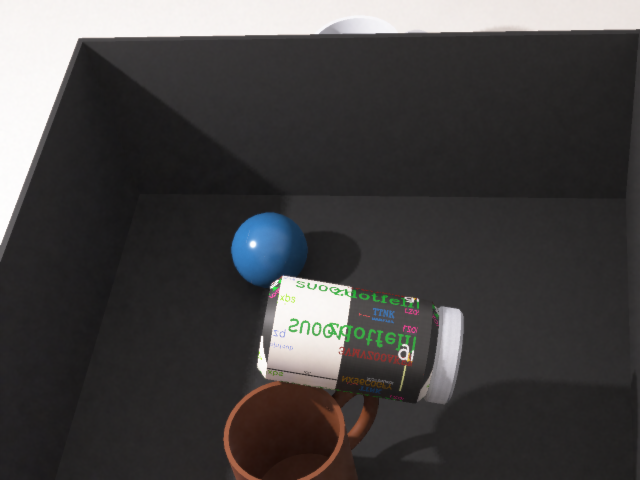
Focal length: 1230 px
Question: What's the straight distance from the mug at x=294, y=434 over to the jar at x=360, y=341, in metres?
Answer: It comes to 0.119m.

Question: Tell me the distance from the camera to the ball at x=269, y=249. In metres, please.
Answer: I'd estimate 0.894m.

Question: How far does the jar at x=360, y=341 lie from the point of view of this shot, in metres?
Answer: Its depth is about 0.727m.

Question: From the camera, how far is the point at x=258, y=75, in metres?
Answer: That's 0.893m.

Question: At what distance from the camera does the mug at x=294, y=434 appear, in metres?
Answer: Close to 0.816m.

